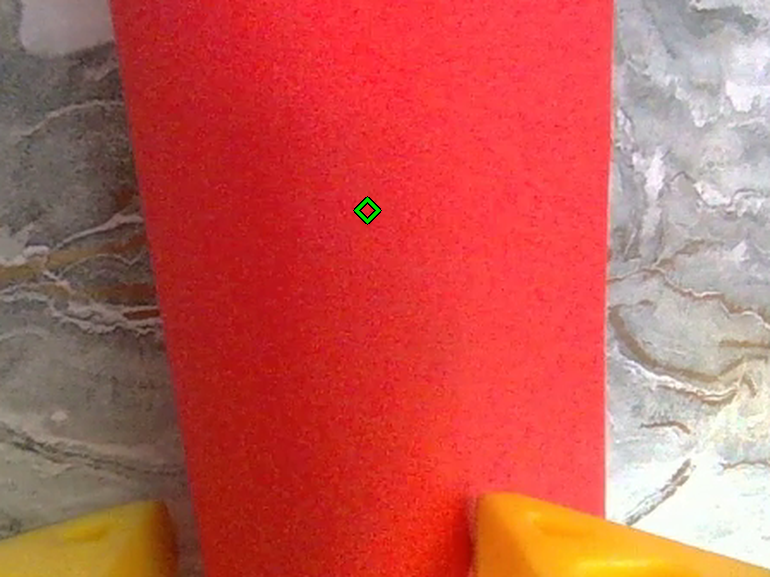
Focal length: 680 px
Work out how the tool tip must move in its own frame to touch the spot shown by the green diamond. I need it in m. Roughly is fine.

0.01 meters to the right; 0.04 meters up; 0.01 meters forward

